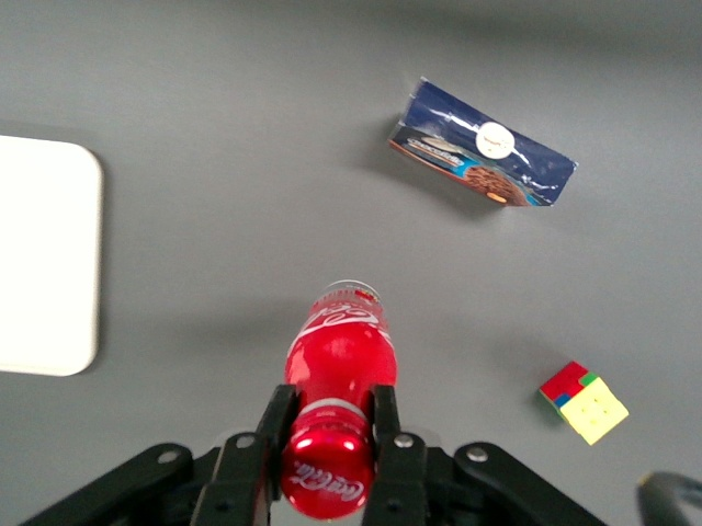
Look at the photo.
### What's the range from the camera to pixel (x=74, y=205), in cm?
Pixel (x=74, y=205) sits about 47.4 cm away.

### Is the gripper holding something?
Yes, the gripper is holding something.

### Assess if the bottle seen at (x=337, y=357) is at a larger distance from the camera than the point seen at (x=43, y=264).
No

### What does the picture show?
A black gripper holds a red Coca-Cola bottle over a grey surface, with a dark blue cookie package, a coloured puzzle cube and a white rounded object nearby.

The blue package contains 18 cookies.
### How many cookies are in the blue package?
18 cookies

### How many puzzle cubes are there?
There is one puzzle cube.

